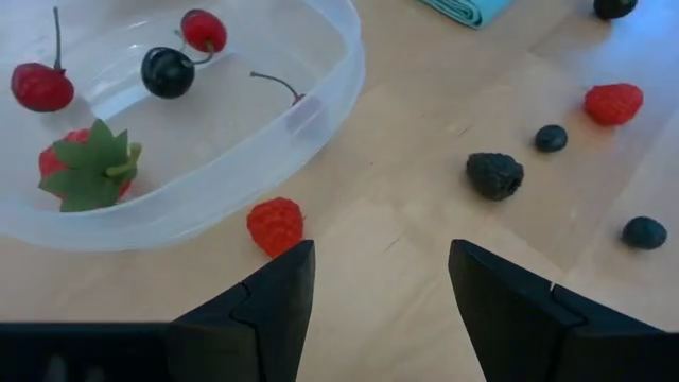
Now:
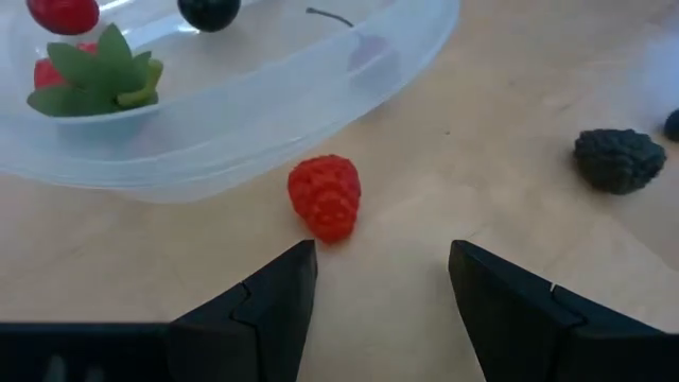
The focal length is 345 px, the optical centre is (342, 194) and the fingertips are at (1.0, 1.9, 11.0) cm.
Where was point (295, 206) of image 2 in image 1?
[254, 239]
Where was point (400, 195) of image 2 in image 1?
[336, 220]
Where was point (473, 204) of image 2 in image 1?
[392, 219]
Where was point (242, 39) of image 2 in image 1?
[199, 101]
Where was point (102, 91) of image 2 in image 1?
[94, 169]
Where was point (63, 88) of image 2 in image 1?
[64, 172]
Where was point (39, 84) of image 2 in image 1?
[45, 171]
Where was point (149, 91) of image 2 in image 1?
[132, 165]
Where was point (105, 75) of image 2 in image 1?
[95, 157]
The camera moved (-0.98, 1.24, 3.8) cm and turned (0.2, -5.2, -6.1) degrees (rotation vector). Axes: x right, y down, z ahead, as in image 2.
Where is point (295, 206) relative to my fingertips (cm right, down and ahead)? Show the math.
Same point in image 1: (254, 239)
Lens distortion: small
With the camera's turn undone = (254, 239) rotated by (-0.2, 5.2, 6.1) degrees = (282, 232)
Parallax in y = 232 - 206 = 26 px
Pixels from centre = 232 - 194 = 38 px
Depth = (focal length * move down - pixels from centre * move ahead) / parallax = (345 * 1.24 - 38 * 3.8) / 26 = (427.8 - 144.4) / 26 = 283.4 / 26 = 10.9 cm
Right of the camera = (x - centre x) * depth / focal length = (295 - 342) * 10.9 / 345 = -1.5 cm
Down from the camera = (y - centre y) * depth / focal length = (206 - 194) * 10.9 / 345 = 0.4 cm
From the fingertips = (right, down, depth) - fingertips = (-1.5, 0.4, 10.9) - (1.0, 1.9, 11.0) = (-2.5, -1.5, -0.1) cm
Between the fingers? maybe
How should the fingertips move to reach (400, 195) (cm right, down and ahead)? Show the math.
Same point in image 1: (336, 220)
Lens distortion: small
With the camera's turn undone = (336, 220) rotated by (-0.2, 5.2, 6.1) degrees = (364, 222)
Parallax in x = 364 - 400 = -36 px
Pixels from centre = 364 - 342 = 22 px
Depth = (focal length * move right - pixels from centre * move ahead) / parallax = (345 * (-0.98) - 22 * 3.8) / (-36) = (-338.1 - 83.6) / (-36) = -421.7 / (-36) = 11.7 cm
Right of the camera = (x - centre x) * depth / focal length = (400 - 342) * 11.7 / 345 = 2.0 cm
Down from the camera = (y - centre y) * depth / focal length = (195 - 194) * 11.7 / 345 = 0.0 cm
From the fingertips = (right, down, depth) - fingertips = (2.0, 0.0, 11.7) - (1.0, 1.9, 11.0) = (1.0, -1.9, 0.7) cm
Between the fingers? maybe
